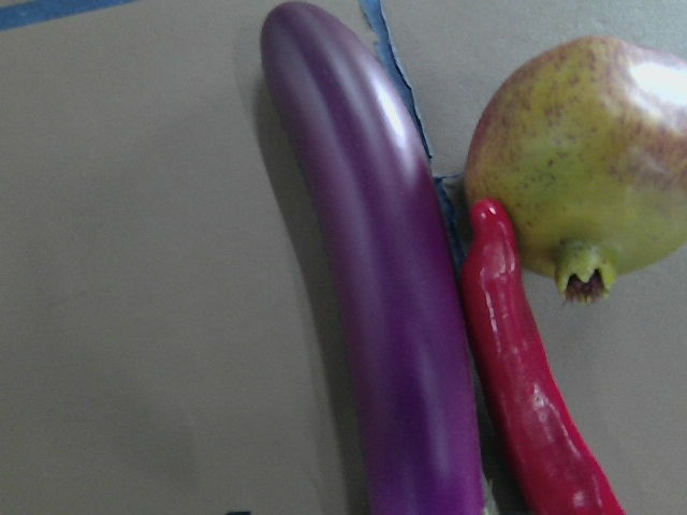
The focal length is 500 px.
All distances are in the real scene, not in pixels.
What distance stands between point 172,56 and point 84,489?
163 mm

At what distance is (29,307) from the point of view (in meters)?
0.176

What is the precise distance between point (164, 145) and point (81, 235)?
0.045m

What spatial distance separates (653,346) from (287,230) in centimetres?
15.3

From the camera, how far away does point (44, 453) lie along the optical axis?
0.169 meters

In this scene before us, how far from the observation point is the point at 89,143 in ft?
0.617

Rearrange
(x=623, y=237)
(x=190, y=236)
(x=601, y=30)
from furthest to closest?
1. (x=601, y=30)
2. (x=190, y=236)
3. (x=623, y=237)

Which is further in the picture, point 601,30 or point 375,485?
point 601,30

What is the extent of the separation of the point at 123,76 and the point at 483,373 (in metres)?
0.175

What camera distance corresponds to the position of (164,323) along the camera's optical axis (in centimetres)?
18.1

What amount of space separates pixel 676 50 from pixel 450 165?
0.405 ft

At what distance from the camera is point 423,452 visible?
151mm

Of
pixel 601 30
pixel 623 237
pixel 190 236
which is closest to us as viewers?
pixel 623 237

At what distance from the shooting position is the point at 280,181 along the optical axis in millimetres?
194

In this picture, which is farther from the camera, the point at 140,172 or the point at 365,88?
the point at 140,172

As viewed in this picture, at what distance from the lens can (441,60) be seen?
0.690ft

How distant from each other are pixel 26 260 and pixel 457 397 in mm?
157

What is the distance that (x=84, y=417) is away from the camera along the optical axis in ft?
0.566

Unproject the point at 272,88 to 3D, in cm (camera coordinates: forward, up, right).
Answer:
(18.2, 6.3, -2.6)

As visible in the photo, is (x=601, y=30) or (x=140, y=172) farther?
(x=601, y=30)

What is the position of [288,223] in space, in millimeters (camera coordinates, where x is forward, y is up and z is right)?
(191, 14, -21)

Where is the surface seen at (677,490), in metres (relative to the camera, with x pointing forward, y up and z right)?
(0.191, -0.089, 0.129)

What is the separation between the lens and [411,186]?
16.3 centimetres
